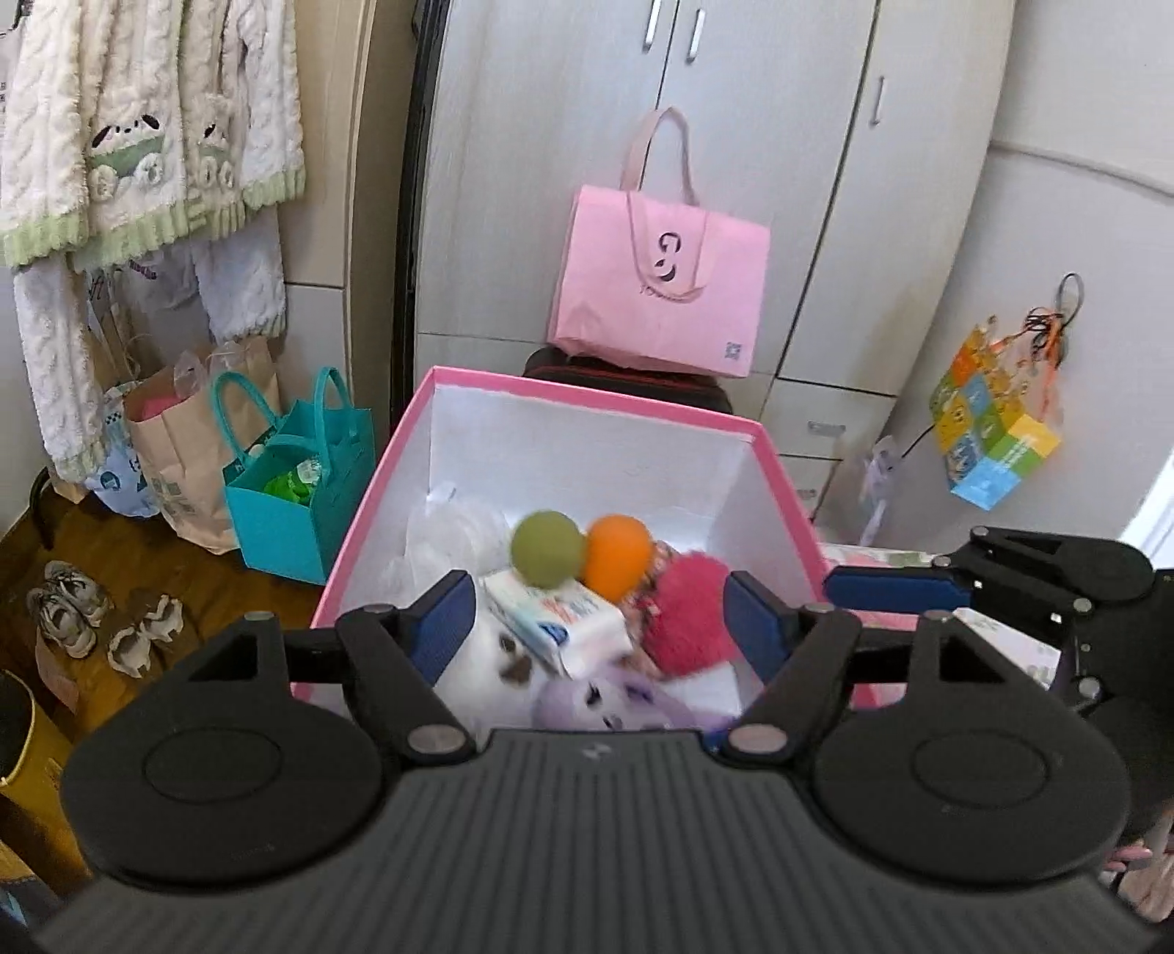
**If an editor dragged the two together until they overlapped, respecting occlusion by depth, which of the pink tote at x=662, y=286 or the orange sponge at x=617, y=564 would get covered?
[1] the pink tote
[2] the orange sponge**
1

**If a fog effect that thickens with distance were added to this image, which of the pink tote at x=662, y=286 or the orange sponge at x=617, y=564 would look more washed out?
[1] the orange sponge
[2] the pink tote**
2

